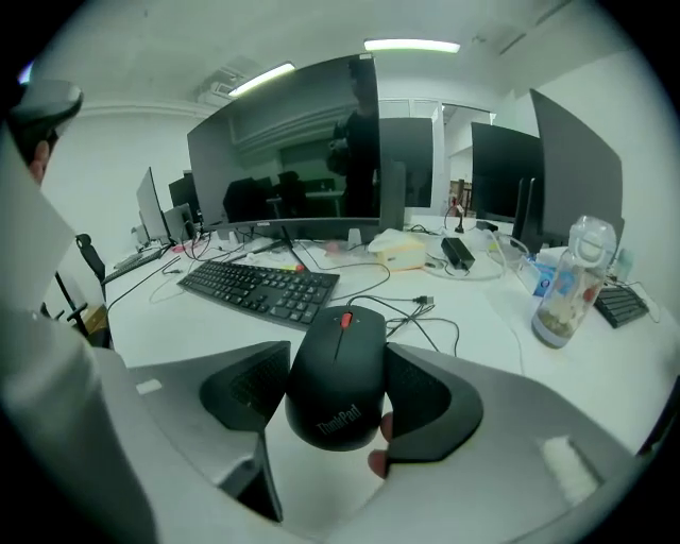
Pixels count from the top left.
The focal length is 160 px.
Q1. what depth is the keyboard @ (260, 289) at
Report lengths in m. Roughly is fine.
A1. around 0.28 m

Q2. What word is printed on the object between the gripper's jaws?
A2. ThinkPad

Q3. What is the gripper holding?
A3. A black computer mouse

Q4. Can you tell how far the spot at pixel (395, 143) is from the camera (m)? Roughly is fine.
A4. around 0.51 m

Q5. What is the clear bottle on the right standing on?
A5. The clear bottle is standing on the white desk.

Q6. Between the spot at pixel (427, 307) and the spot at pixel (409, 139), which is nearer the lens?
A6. the spot at pixel (427, 307)

